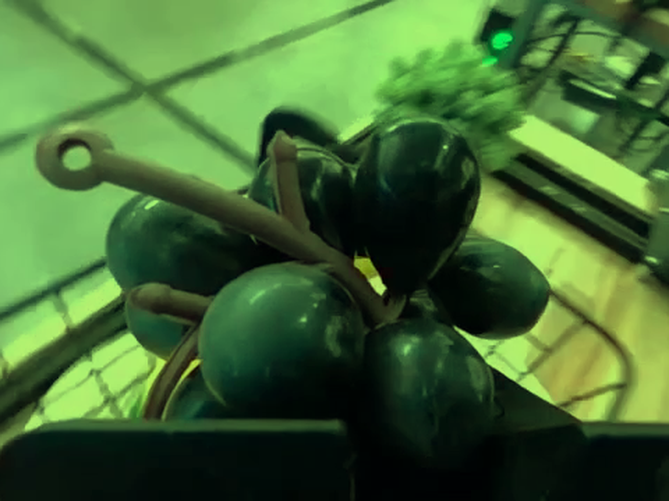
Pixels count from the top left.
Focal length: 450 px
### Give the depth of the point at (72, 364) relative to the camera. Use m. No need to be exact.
0.3

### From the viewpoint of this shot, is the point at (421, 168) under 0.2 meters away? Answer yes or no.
Yes.

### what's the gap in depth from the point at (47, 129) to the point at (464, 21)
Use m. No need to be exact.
1.4

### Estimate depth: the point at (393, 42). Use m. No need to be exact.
2.8

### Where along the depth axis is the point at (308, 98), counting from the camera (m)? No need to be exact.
2.2

